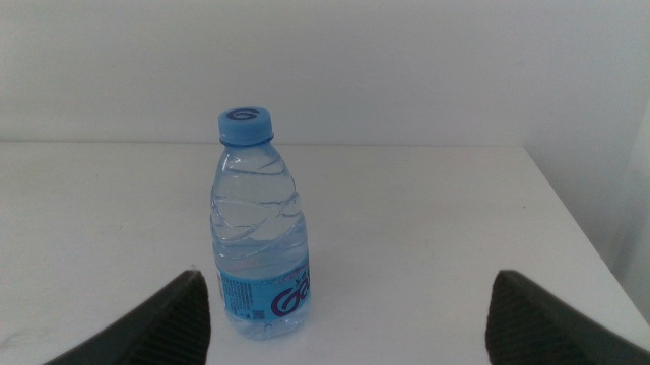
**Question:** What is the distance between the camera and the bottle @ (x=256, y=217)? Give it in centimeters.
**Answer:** It's about 28.3 cm away.

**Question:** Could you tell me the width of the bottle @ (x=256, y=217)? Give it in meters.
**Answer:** About 0.065 m, judging by the image.

